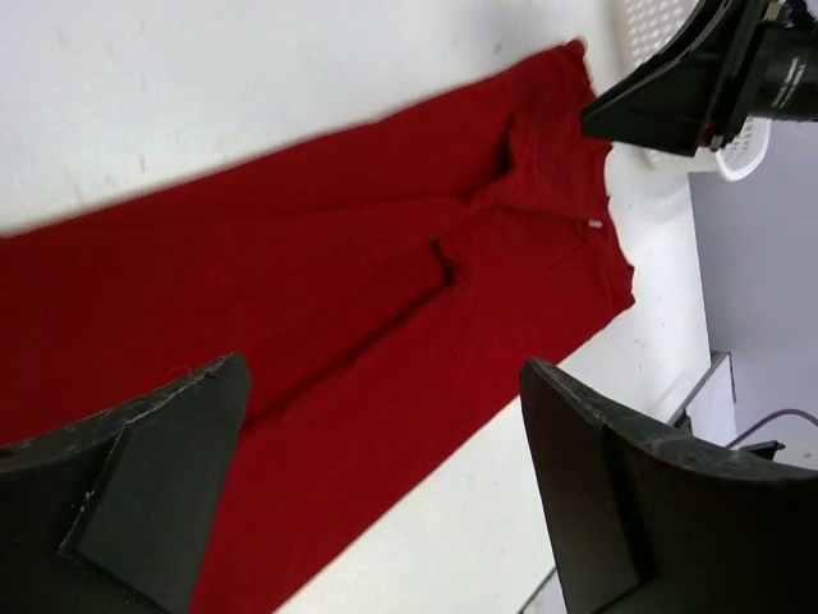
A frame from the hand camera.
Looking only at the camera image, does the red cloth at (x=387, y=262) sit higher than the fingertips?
Yes.
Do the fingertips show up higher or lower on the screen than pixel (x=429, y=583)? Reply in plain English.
In the picture, the fingertips appear higher than pixel (x=429, y=583).
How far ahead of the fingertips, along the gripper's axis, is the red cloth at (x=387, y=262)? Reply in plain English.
Along where the gripper points, the separation between its tips and the red cloth is 15.8 centimetres.
